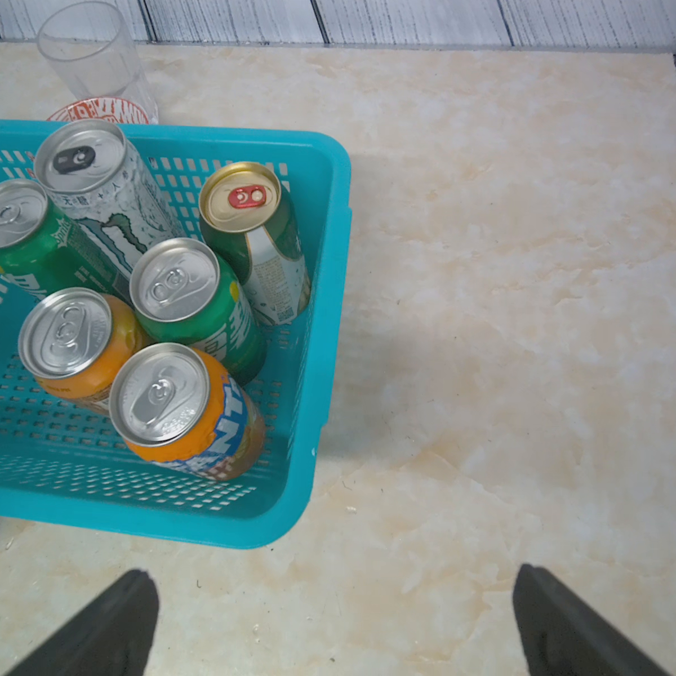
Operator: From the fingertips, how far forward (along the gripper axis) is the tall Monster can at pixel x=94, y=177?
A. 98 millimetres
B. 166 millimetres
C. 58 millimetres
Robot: B.
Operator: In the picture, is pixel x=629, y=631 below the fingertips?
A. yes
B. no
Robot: A.
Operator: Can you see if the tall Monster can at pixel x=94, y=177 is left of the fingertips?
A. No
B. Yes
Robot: B.
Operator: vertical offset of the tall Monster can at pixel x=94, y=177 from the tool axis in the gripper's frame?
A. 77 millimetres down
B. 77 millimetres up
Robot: B.
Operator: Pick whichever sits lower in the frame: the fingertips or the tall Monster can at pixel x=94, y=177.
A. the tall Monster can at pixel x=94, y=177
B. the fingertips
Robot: B.
